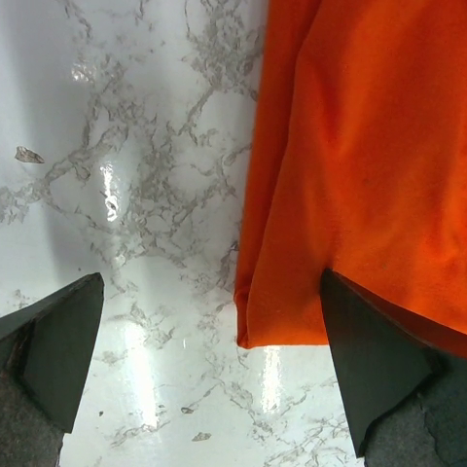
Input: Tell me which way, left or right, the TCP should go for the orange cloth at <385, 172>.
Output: right
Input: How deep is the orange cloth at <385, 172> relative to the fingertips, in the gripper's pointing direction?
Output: 22mm
